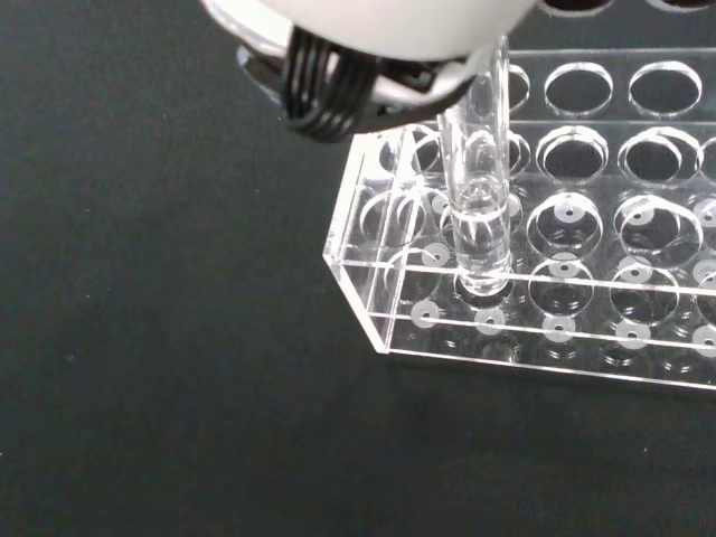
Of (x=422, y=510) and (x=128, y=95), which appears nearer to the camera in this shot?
(x=422, y=510)

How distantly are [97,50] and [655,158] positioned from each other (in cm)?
28.6

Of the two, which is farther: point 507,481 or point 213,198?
point 213,198

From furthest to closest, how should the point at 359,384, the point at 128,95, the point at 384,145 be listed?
the point at 128,95, the point at 359,384, the point at 384,145

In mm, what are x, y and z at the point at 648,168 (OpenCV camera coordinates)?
(107, -38, 258)

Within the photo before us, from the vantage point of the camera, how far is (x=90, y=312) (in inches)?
11.54

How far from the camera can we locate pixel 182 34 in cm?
36.1

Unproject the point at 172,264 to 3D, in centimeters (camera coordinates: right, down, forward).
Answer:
(-8.1, -0.2, 29.5)

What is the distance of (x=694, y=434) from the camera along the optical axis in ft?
0.717

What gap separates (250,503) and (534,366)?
0.110m

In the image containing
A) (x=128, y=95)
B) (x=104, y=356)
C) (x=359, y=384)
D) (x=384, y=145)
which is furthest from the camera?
(x=128, y=95)

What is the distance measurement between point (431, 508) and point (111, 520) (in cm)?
11.6

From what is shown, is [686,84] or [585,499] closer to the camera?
[585,499]

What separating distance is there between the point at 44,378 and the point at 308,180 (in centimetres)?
13.7

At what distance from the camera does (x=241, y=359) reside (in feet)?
0.875

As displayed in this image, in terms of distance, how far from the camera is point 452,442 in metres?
0.234

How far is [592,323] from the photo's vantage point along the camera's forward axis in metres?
0.238

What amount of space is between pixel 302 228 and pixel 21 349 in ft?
0.424

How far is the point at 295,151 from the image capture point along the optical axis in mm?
308

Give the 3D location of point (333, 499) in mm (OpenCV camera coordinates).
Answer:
(-9, 79, 235)

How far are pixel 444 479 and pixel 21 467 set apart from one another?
6.43 inches

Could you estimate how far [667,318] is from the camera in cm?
23.2

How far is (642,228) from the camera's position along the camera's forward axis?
24.2 centimetres
